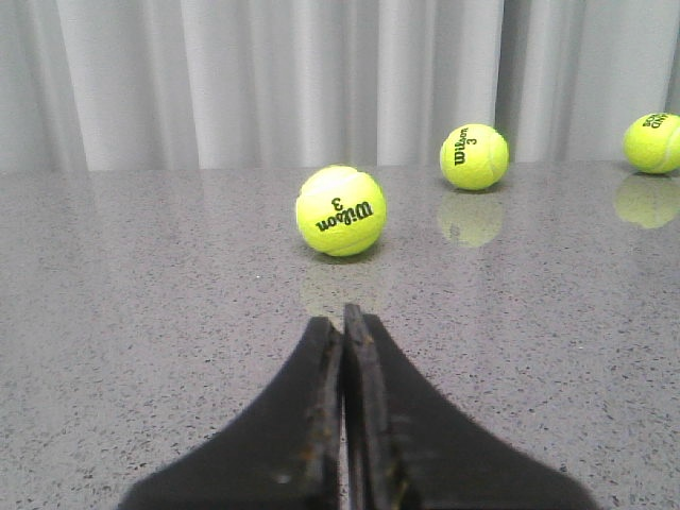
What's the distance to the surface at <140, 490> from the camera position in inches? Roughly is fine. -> Its depth is about 2 in.
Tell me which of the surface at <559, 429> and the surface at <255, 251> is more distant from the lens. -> the surface at <255, 251>
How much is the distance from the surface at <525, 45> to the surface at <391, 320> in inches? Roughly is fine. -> That's roughly 18 in.
